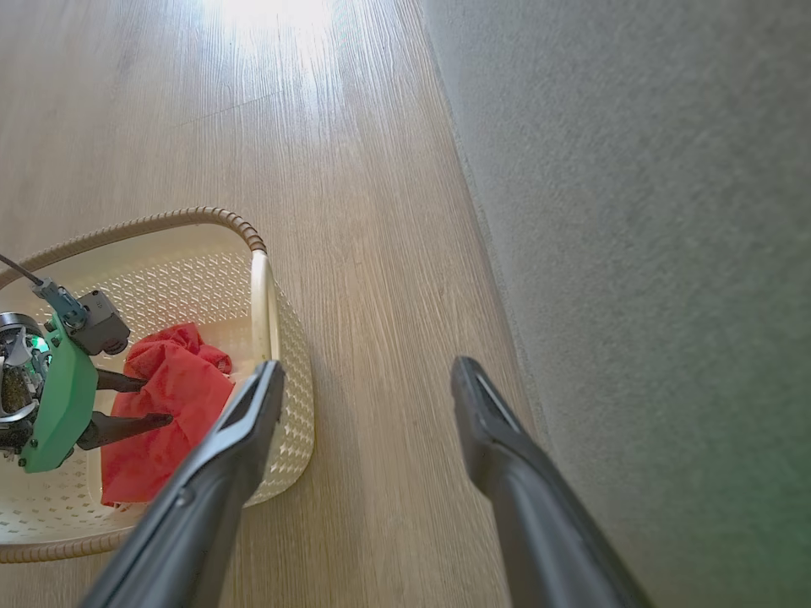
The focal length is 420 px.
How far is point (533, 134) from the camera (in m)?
0.16
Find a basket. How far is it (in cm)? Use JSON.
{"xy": [177, 264], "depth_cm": 33.4}
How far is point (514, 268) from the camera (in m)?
0.23
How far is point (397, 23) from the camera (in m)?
0.59
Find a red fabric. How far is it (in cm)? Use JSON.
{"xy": [181, 364], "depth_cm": 37.6}
